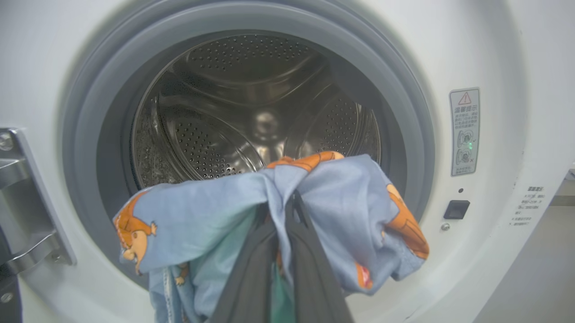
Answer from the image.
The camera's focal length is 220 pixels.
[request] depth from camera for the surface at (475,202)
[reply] 8 in
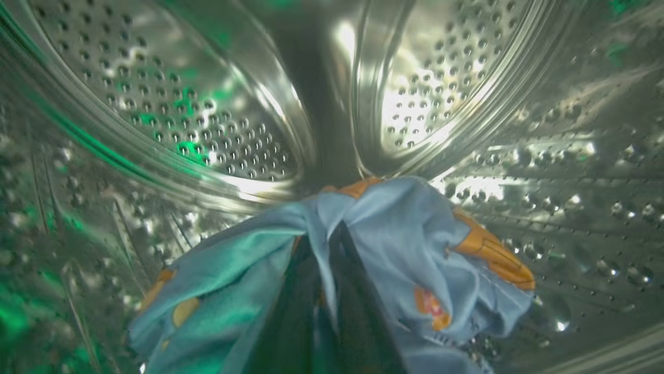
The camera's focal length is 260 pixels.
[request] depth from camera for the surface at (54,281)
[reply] 7 in
